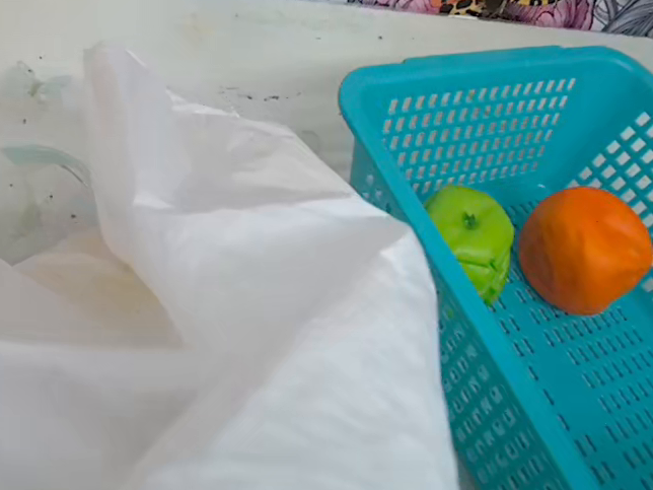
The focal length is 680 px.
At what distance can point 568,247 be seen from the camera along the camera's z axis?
46.6 cm

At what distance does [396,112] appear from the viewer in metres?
0.44

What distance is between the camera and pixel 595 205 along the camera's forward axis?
47.5 centimetres

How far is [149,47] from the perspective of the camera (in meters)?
0.52

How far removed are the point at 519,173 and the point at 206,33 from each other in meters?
0.27

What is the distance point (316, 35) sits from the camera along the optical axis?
23.52 inches

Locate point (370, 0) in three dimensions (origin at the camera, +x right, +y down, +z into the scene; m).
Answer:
(0.041, -0.235, 0.683)

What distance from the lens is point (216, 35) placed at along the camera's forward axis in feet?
1.81

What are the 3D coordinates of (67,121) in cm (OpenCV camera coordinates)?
(-18.1, -8.1, 44.8)

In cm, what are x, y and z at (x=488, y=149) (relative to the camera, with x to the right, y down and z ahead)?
(11.4, -6.9, 51.6)

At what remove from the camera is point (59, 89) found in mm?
461

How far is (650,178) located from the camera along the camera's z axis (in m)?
0.52

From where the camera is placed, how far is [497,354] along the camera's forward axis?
12.74 inches
